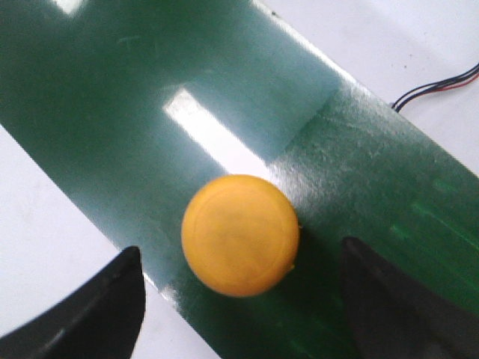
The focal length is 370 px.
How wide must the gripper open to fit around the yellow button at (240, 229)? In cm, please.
4.5 centimeters
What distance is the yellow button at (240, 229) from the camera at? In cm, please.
13.6 centimeters
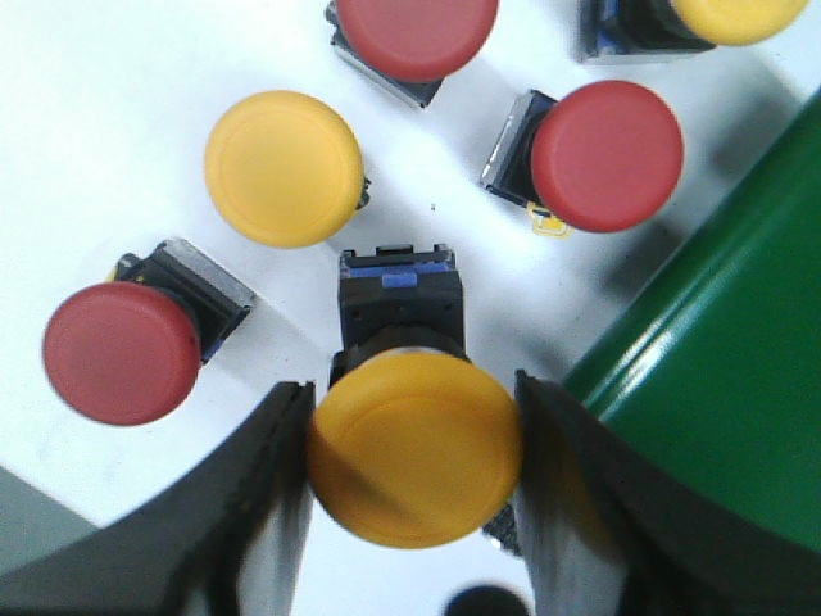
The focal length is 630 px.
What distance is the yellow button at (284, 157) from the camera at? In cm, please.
15.2 centimeters
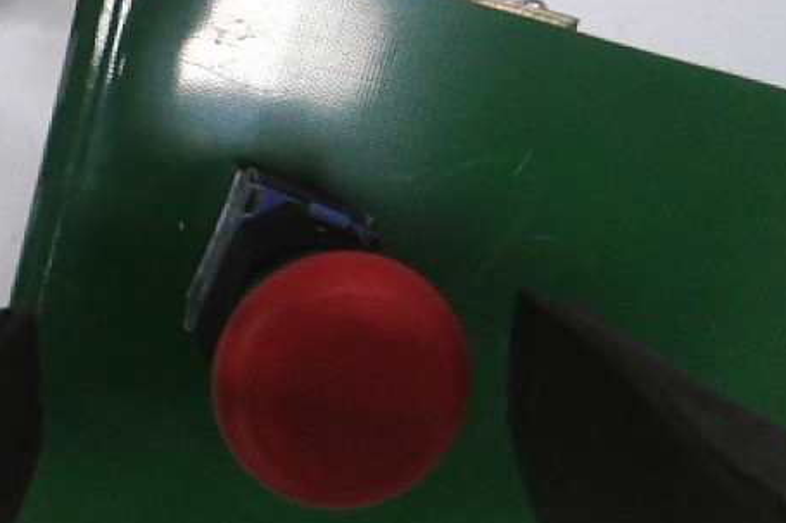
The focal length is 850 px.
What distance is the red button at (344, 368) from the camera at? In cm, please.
12.9 centimeters
